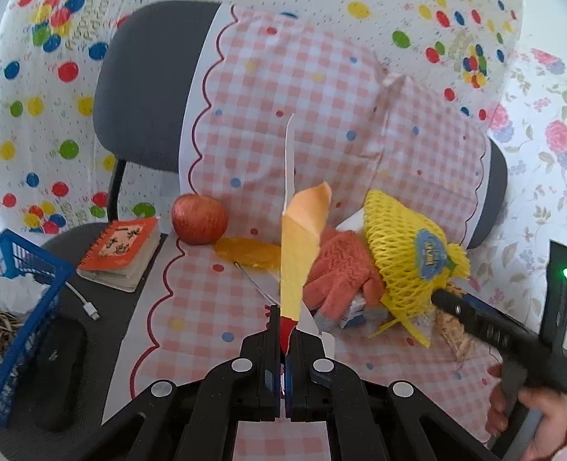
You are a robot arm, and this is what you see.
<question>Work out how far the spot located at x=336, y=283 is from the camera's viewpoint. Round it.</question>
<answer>About 27 cm.</answer>
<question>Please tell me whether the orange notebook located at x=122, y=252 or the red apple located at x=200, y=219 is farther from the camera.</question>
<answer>That's the red apple.</answer>
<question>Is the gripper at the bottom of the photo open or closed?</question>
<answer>The gripper looks closed, with its fingers together in the middle.</answer>
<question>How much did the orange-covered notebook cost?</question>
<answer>I can't tell the notebook's price from this photo.</answer>
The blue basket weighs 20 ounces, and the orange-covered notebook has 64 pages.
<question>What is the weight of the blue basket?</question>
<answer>20 ounces</answer>
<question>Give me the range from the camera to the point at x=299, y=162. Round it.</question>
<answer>34 cm.</answer>
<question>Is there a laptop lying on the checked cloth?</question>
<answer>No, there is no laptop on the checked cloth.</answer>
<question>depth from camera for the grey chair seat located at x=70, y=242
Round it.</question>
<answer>The grey chair seat located at x=70, y=242 sits about 24 cm away.</answer>
